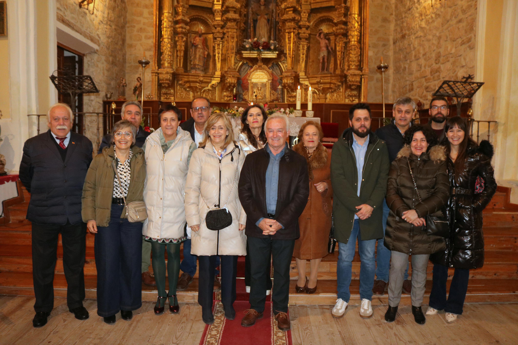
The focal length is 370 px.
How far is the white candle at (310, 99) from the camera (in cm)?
628.1
